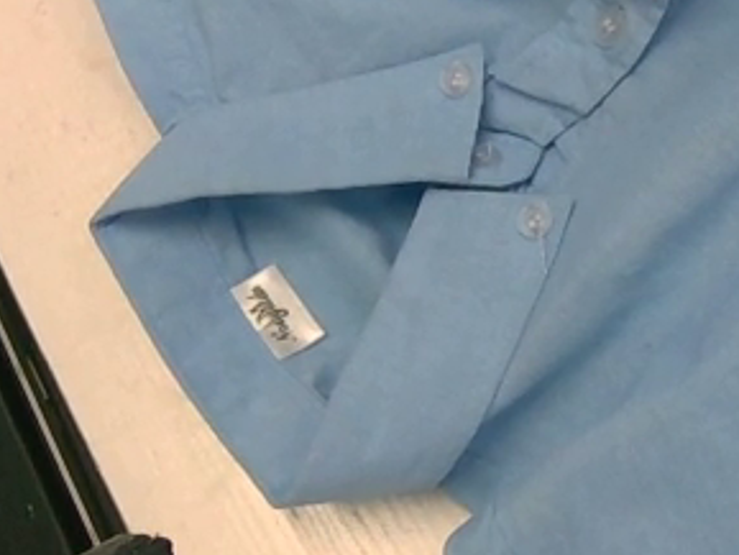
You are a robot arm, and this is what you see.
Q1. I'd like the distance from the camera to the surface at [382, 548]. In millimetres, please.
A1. 329 mm

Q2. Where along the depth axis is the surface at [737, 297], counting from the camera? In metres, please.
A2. 0.260 m

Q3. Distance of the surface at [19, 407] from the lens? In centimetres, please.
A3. 37.3 cm

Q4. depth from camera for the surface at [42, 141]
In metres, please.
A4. 0.392 m

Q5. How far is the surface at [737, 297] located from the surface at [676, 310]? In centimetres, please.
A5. 2.3 cm

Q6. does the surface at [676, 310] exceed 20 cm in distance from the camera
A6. yes

